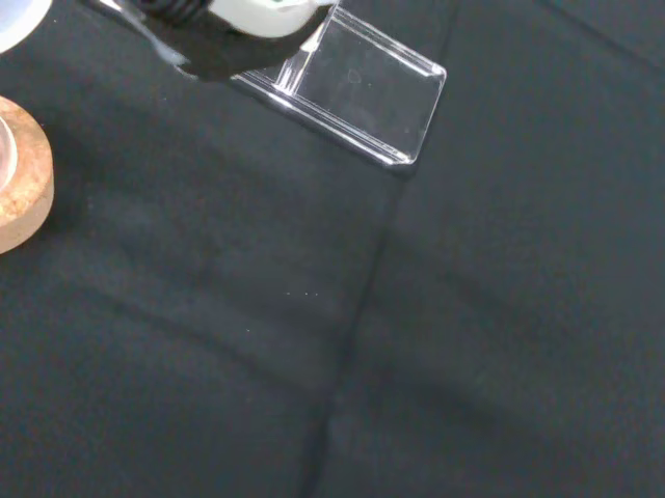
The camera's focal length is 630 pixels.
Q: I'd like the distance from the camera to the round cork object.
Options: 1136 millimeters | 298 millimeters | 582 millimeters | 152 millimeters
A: 298 millimeters
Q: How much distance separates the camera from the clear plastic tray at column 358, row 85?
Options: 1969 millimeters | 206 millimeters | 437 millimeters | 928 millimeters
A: 437 millimeters
